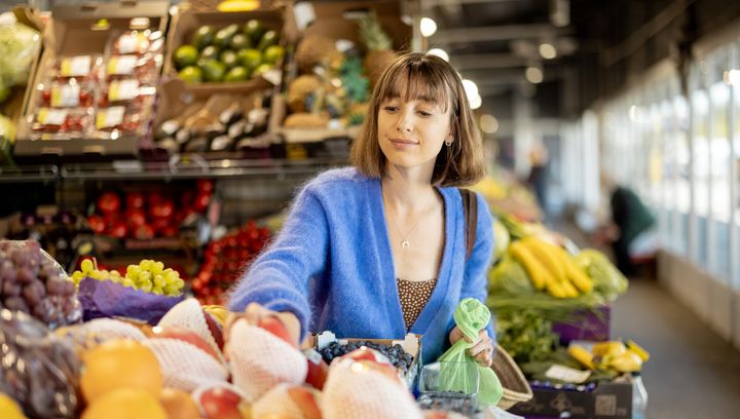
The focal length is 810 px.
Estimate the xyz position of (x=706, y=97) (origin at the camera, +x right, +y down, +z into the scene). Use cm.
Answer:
(365, -122, 877)

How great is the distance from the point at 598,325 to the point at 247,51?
7.98 ft

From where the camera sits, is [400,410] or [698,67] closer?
[400,410]

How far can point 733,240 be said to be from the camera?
24.5 feet

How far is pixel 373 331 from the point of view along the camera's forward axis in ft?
7.50

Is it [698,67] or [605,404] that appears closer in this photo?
[605,404]

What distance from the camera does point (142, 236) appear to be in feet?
13.7

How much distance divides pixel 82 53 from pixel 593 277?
3166 millimetres

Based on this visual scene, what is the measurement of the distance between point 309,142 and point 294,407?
2650 mm

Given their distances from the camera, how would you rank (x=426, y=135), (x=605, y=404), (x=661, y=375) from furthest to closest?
(x=661, y=375) → (x=605, y=404) → (x=426, y=135)

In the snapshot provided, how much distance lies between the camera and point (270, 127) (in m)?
4.02

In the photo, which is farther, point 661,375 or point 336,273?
point 661,375

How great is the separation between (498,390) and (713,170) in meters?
6.99

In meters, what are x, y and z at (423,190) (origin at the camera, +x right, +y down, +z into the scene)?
(0.16, -0.06, 2.45)

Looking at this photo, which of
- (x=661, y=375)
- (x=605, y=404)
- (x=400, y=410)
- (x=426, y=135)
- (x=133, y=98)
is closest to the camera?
(x=400, y=410)

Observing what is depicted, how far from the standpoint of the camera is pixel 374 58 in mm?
4258

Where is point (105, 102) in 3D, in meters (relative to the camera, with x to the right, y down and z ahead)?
(-1.40, -0.57, 4.27)

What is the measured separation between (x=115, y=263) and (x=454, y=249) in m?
2.31

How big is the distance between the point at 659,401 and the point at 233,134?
3.28m

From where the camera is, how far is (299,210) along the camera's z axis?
2.21 metres

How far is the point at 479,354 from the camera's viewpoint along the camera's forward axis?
2316mm

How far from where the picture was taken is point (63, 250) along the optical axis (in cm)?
417

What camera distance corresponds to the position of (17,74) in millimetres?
4336
